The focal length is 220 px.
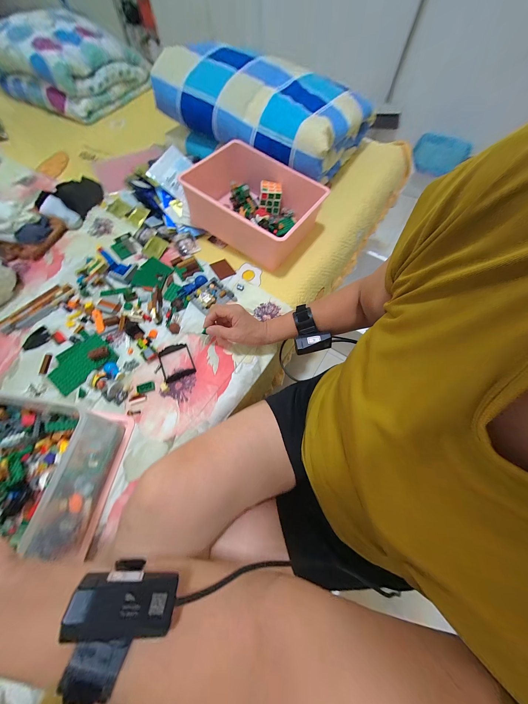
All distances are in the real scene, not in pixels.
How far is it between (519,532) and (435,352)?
0.392 ft

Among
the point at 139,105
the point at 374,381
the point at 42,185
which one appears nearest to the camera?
the point at 374,381

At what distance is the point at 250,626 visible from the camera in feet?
0.61

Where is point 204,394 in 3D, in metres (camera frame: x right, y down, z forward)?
(-0.117, 0.084, 0.435)

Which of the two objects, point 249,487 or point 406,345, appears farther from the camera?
point 249,487

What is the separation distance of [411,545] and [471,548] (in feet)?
0.14

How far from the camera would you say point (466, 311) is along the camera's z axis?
166 mm

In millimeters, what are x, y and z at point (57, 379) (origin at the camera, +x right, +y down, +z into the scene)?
(-416, 55, 448)

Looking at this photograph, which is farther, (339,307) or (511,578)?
(339,307)

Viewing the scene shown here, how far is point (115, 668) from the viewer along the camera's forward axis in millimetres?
159

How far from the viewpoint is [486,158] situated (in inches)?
6.11

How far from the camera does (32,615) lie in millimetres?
164

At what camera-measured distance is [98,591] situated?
0.504ft

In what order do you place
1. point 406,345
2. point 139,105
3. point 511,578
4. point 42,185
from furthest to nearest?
point 139,105, point 42,185, point 406,345, point 511,578

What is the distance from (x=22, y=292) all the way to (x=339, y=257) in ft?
2.75

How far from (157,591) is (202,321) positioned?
16.78 inches

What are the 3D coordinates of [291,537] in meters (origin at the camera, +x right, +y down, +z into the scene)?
(0.046, 0.311, 0.372)

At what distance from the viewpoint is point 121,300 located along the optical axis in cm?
53.1

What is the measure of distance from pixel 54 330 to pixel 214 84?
82.1 centimetres

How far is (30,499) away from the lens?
0.36 metres

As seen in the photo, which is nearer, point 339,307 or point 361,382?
point 361,382

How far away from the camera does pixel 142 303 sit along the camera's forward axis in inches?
21.11

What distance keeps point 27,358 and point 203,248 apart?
0.47 meters
